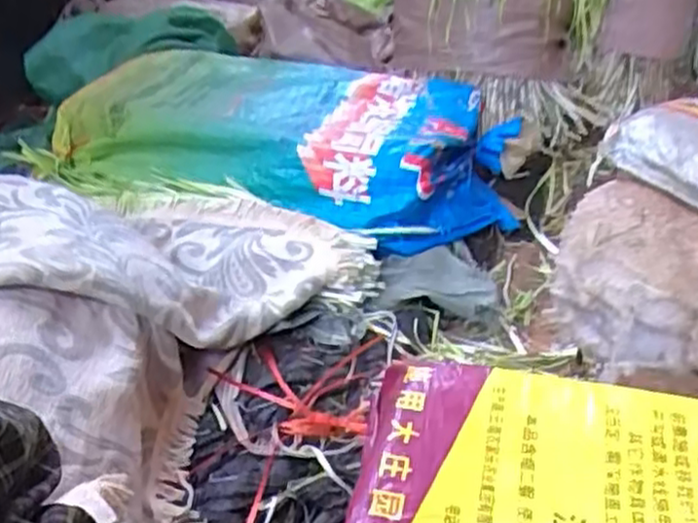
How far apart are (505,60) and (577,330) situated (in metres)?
0.576

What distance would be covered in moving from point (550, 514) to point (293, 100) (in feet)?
2.517

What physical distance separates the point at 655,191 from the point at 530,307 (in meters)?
0.334

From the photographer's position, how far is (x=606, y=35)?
1336 millimetres

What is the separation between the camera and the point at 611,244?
0.730 m

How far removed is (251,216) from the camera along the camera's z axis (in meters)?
1.041

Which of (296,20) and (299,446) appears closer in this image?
(299,446)

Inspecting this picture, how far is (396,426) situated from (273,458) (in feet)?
0.694

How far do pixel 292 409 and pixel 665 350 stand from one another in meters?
0.387

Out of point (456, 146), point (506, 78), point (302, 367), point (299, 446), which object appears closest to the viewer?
point (299, 446)

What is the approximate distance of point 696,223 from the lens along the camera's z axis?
711 millimetres

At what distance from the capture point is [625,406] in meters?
0.655

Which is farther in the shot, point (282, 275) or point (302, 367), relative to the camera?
point (282, 275)

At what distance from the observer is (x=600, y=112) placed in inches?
53.45

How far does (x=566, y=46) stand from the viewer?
1264 millimetres

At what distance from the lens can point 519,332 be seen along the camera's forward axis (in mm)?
1002

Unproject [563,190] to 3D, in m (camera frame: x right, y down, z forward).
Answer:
(0.368, -0.123, 1.331)

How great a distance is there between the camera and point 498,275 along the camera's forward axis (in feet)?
3.666

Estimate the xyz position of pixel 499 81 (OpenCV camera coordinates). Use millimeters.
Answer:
(245, -295, 1254)

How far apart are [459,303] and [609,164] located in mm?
279

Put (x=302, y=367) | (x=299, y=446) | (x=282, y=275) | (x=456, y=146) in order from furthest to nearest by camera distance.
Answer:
(x=456, y=146) → (x=282, y=275) → (x=302, y=367) → (x=299, y=446)

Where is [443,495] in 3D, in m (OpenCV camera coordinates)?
(0.073, 0.182, 0.596)

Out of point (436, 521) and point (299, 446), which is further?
point (299, 446)
